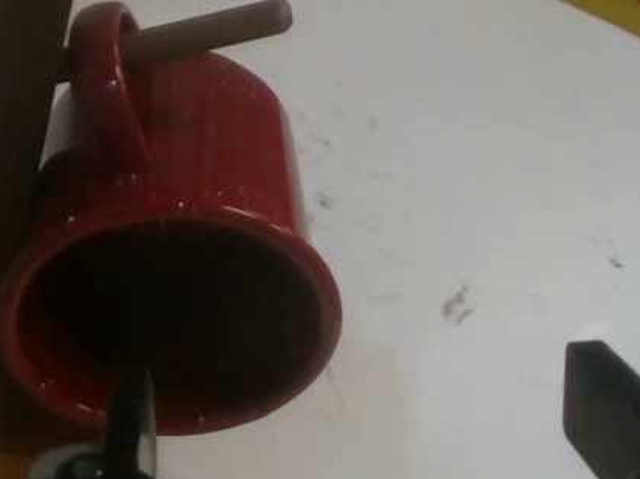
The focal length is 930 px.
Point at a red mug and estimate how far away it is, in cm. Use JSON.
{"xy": [167, 260], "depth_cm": 33.7}
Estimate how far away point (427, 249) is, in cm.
44.3
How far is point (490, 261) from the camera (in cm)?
44.9
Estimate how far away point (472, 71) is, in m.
0.550
